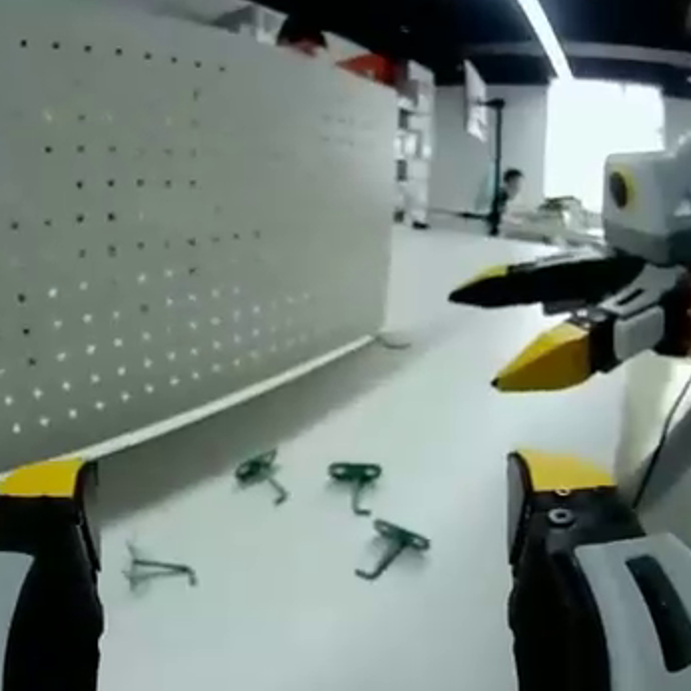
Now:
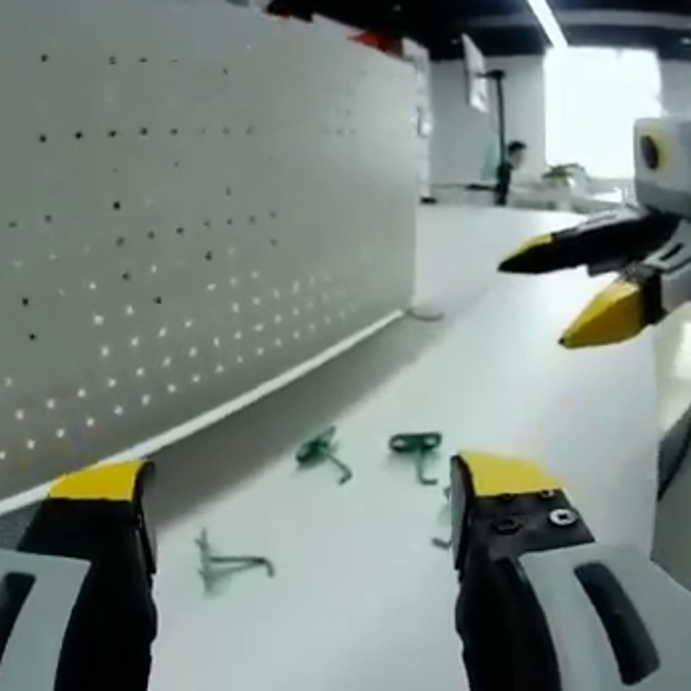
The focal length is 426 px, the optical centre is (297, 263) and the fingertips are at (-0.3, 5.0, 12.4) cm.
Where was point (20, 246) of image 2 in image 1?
[5, 247]
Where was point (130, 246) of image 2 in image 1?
[115, 255]
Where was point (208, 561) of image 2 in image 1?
[134, 564]
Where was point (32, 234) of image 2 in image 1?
[19, 237]
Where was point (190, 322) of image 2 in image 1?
[170, 329]
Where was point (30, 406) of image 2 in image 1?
out of view
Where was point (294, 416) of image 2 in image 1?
[245, 433]
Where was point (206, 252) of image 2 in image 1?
[190, 265]
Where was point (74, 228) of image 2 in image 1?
[60, 234]
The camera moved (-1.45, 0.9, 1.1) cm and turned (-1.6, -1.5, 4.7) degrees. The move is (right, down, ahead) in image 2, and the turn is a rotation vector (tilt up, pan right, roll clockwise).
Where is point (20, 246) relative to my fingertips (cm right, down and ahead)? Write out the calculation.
Same point in image 1: (5, 247)
Lens distortion: too large to triangulate
Depth ≈ 23.0 cm
Right of the camera ≈ -17.7 cm
Down from the camera ≈ -1.1 cm
Offset = (right, down, depth) − fingertips = (-17.7, -1.1, 23.0) − (-0.3, 5.0, 12.4) = (-17.4, -6.1, 10.6) cm
Is that point where the fingertips would close? no
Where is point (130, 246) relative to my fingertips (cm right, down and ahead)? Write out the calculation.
Same point in image 1: (115, 255)
Lens distortion: too large to triangulate
Depth ≈ 29.2 cm
Right of the camera ≈ -12.1 cm
Down from the camera ≈ -1.2 cm
Offset = (right, down, depth) − fingertips = (-12.1, -1.2, 29.2) − (-0.3, 5.0, 12.4) = (-11.8, -6.2, 16.8) cm
Is that point where the fingertips would close? no
